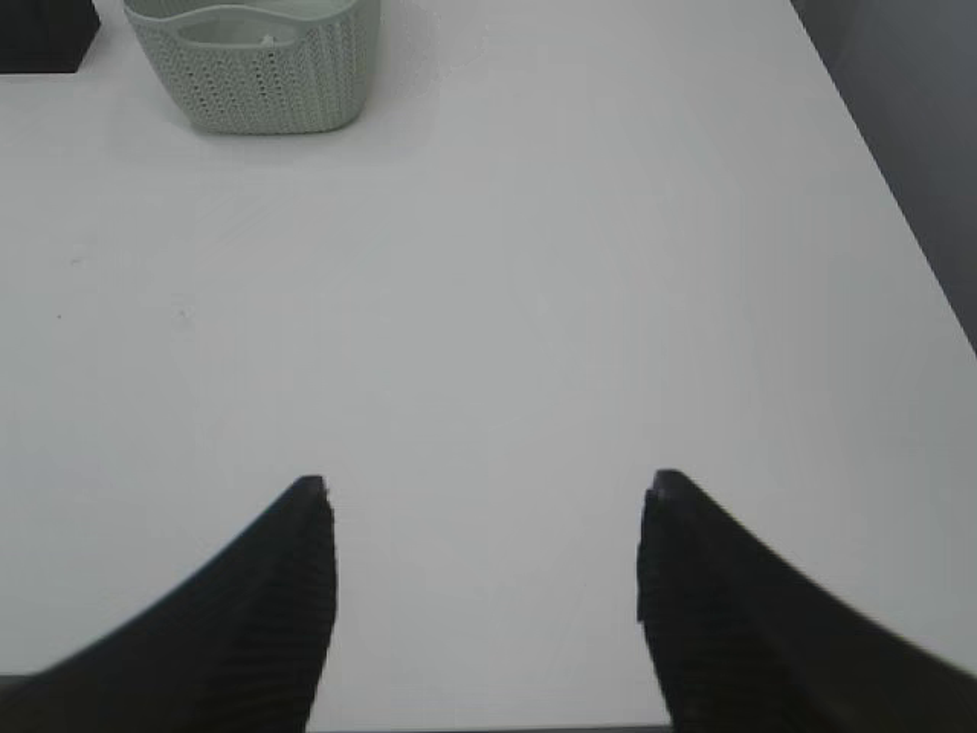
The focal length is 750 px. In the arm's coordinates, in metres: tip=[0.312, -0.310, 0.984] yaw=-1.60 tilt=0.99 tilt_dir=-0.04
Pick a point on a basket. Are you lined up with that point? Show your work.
Basket: at (263, 67)
Going straight down, the gripper lands at: (461, 691)
Offset right in the picture ≈ -0.126 m
Offset up in the picture ≈ 0.351 m
Picture right, in the arm's axes = (cos(yaw), sin(yaw)) = (cos(-1.60), sin(-1.60)) = (-0.029, -1.000)
Picture up, in the arm's axes = (-sin(yaw), cos(yaw)) = (1.000, -0.029)
Move = offset right * picture right + offset up * picture up = -0.126 * (-0.029, -1.000) + 0.351 * (1.000, -0.029) = (0.355, 0.116) m
Target = tip + move = (0.312, -0.310) + (0.355, 0.116) = (0.667, -0.194) m
Distance to move = sqrt(0.355^2 + 0.116^2) = 0.373 m
Lined up (within 0.02 m)? 0.373 >= 0.02, so no
